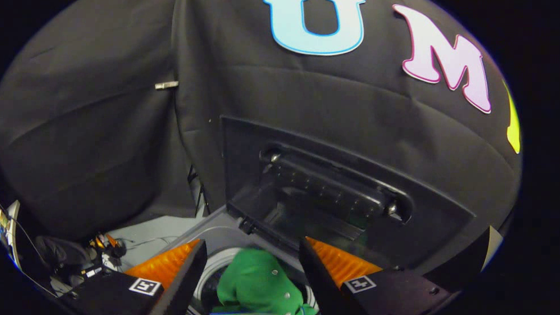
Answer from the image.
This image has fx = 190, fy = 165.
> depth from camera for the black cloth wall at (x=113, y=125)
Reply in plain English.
Close to 55.4 cm.
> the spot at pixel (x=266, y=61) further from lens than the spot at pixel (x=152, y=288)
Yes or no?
yes
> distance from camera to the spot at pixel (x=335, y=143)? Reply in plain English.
Close to 57.1 cm.
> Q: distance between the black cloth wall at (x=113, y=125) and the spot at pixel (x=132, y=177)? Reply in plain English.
Approximately 33.8 cm.
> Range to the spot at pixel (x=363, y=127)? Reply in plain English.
The camera is 50.5 cm from the spot at pixel (x=363, y=127).
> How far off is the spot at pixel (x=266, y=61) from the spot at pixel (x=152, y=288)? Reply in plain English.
approx 64.3 cm
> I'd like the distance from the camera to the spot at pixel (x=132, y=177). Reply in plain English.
That's 73.2 cm.
